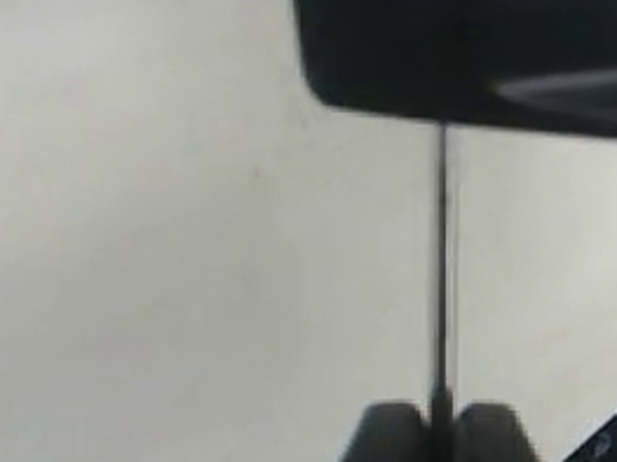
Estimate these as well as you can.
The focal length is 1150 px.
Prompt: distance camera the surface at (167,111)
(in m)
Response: The camera is separated from the surface at (167,111) by 0.187 meters.

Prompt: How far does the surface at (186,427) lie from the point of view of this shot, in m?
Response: The surface at (186,427) lies at roughly 0.205 meters from the camera.

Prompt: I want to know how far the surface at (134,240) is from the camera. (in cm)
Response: The depth of the surface at (134,240) is 18.8 centimeters.

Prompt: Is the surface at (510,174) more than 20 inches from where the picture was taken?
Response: No.

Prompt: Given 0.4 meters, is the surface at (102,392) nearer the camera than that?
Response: Yes.

